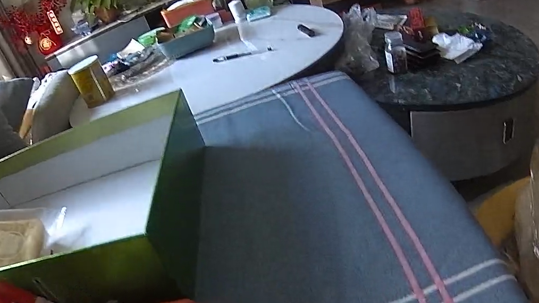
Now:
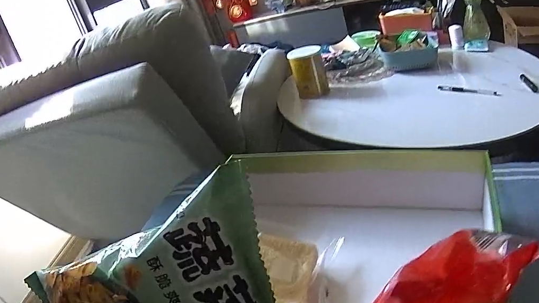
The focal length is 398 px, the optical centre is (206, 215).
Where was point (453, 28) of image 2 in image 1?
[232, 4]
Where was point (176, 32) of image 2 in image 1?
out of view
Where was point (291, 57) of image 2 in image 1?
[71, 72]
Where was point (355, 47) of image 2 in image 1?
[139, 48]
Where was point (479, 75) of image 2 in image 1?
[257, 38]
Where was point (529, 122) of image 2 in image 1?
[302, 64]
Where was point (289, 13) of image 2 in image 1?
[96, 33]
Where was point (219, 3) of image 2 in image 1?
[28, 40]
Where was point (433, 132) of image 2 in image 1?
[203, 100]
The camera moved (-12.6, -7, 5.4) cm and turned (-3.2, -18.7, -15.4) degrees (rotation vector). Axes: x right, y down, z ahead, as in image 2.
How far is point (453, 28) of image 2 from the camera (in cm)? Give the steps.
In image 1: (232, 4)
Lens distortion: too large to triangulate
Depth by eye ≈ 89.7 cm
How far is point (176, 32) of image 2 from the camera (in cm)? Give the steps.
In image 1: out of view, so can't triangulate
Depth by eye ≈ 57.3 cm
